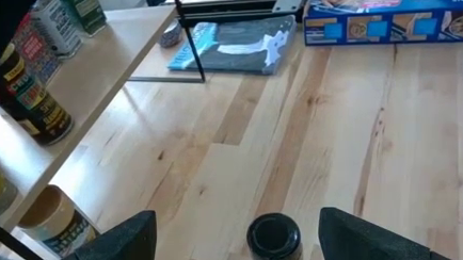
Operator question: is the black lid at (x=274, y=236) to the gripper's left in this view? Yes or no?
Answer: no
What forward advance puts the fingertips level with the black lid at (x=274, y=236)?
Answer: roughly 15.4 centimeters
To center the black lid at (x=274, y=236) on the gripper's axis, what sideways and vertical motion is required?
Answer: right by 5.0 centimeters, down by 9.9 centimeters
